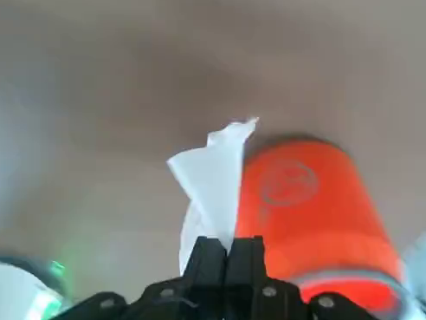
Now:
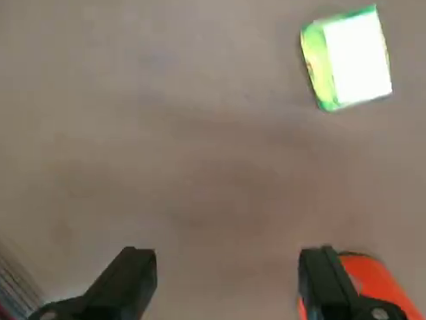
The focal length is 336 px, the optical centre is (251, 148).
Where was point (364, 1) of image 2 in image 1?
out of view
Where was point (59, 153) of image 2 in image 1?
out of view
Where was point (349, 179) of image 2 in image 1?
[330, 29]
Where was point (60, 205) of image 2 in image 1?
out of view
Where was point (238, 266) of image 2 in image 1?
[152, 133]
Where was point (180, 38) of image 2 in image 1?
out of view
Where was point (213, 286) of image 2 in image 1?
[117, 154]
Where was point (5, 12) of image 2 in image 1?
out of view
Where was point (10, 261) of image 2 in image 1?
out of view
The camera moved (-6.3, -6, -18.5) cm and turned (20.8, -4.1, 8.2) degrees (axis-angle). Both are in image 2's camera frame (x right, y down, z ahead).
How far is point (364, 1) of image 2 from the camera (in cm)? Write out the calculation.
Match in image 1: out of view, so can't triangulate
Estimated depth ≈ 51.1 cm
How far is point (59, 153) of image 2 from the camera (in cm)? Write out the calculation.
Match in image 1: out of view, so can't triangulate
Estimated depth ≈ 53.2 cm
